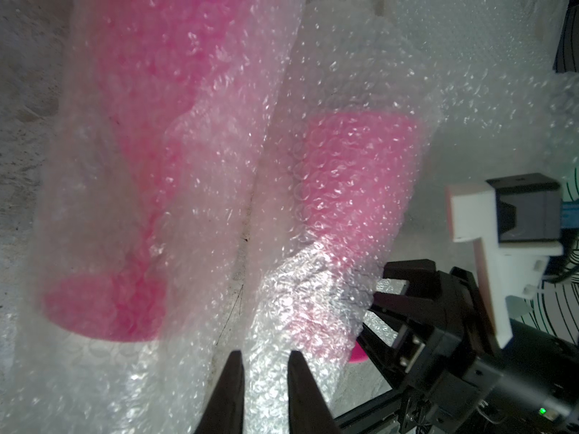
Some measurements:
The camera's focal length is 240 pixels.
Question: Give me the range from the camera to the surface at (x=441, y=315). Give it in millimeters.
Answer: 175

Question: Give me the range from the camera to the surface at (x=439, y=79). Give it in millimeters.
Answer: 319

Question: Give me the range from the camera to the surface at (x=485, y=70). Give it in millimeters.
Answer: 377

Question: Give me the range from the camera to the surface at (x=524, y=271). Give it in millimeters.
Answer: 163

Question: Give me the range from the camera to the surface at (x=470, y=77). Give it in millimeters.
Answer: 358

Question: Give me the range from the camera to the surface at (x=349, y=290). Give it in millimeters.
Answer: 166

